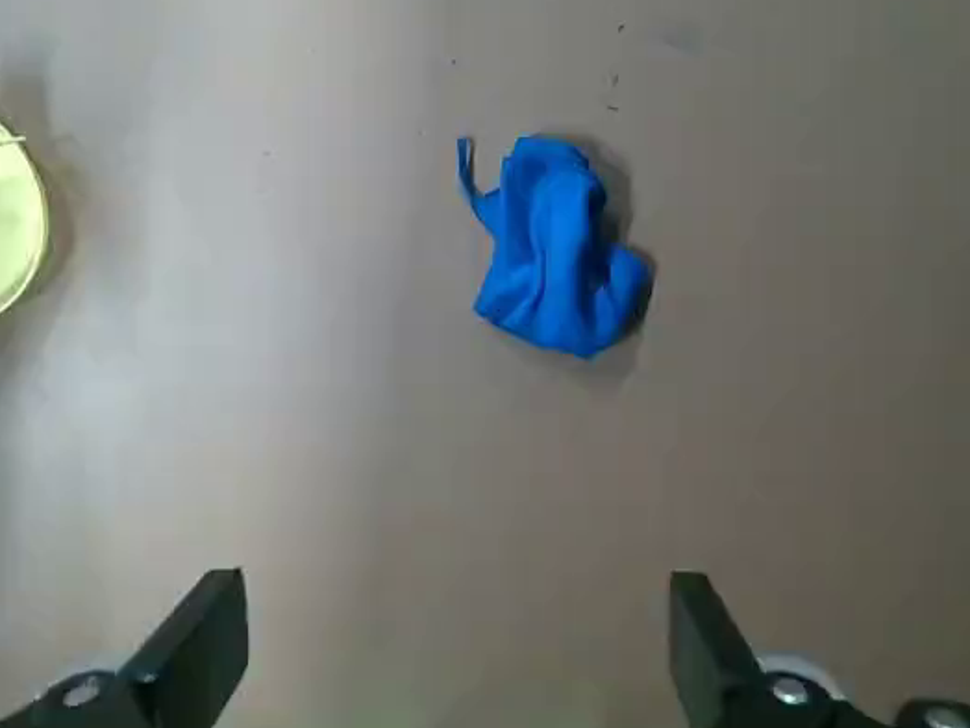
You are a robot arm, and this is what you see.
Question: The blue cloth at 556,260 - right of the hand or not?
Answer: Yes

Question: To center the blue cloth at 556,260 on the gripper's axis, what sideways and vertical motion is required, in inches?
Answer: Right by 1.8in, then up by 2.4in

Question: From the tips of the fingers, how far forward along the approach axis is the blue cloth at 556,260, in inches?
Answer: About 14.2in

